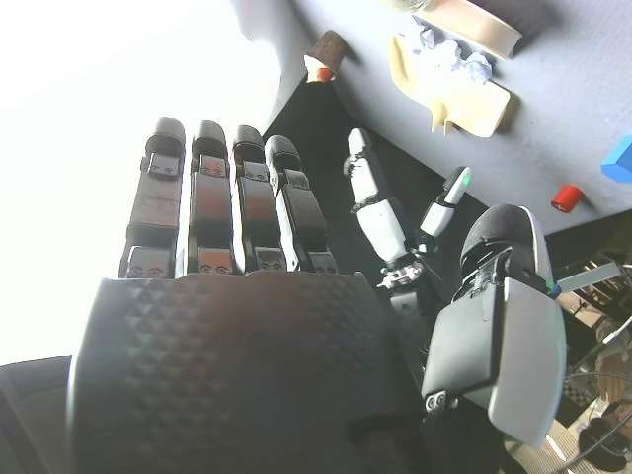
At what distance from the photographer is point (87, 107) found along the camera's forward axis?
41.4 centimetres

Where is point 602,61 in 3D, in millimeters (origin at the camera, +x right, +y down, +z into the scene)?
(239, -155, 249)

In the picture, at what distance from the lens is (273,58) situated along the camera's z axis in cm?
56.9

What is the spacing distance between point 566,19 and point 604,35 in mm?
32

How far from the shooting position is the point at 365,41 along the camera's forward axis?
0.490 metres

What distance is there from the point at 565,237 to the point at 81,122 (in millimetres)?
844

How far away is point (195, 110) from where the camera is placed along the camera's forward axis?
20.44 inches

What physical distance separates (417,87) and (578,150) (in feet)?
0.770

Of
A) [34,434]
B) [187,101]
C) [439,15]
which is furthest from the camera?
[34,434]

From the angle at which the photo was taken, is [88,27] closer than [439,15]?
No

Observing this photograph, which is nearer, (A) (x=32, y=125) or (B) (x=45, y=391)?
(A) (x=32, y=125)

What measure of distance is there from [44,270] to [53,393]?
5.939ft

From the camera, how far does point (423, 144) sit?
68.9 centimetres

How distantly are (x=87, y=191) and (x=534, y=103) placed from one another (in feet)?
2.029

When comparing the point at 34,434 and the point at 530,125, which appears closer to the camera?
the point at 530,125

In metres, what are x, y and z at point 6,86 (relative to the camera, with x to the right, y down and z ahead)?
(-0.366, -0.187, 0.345)

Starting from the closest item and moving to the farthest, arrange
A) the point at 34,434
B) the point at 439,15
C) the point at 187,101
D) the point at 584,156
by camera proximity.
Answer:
the point at 439,15 < the point at 584,156 < the point at 187,101 < the point at 34,434

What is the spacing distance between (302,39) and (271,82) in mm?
105

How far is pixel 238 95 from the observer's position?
1.831ft

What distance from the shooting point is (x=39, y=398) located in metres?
1.636

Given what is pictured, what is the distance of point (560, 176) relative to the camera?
439 mm

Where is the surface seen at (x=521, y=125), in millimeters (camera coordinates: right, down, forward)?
(266, -158, 401)

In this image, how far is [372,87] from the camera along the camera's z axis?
0.622 m
